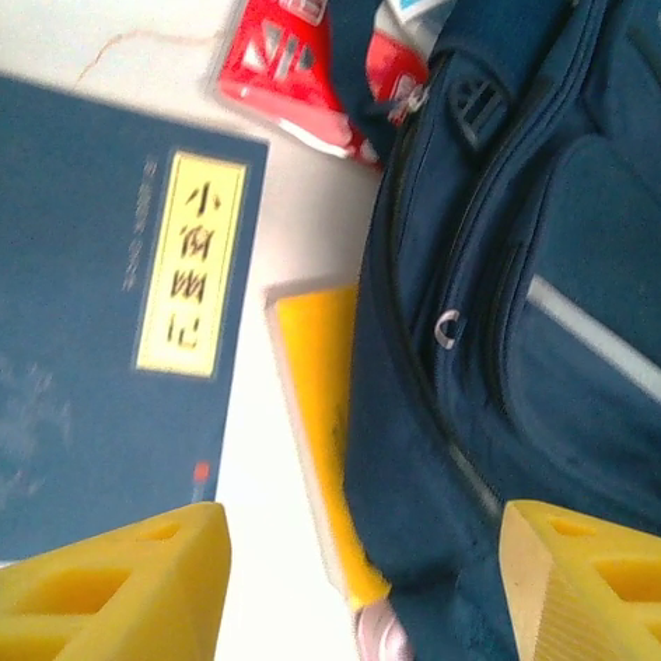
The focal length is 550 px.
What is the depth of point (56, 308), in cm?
21.2
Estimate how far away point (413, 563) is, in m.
0.215
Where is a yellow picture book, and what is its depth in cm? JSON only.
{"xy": [314, 321], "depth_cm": 25.4}
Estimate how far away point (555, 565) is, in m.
0.070
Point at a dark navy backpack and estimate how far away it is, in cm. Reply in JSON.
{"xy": [581, 317], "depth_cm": 22.9}
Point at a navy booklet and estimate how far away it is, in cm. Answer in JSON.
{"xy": [83, 227], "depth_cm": 21.8}
